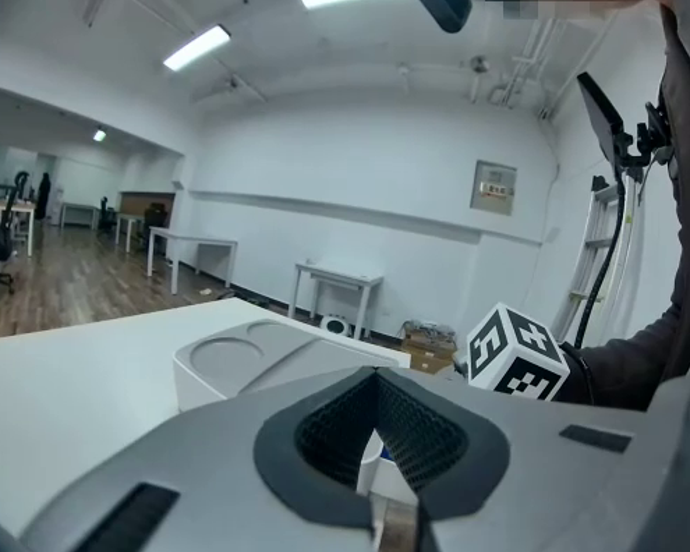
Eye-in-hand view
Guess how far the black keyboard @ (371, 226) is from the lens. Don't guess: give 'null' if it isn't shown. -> null
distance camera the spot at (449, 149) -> Close to 1.87m.
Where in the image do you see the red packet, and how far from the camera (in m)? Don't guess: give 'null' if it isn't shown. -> null
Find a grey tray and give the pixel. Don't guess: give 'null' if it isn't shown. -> (237, 358)
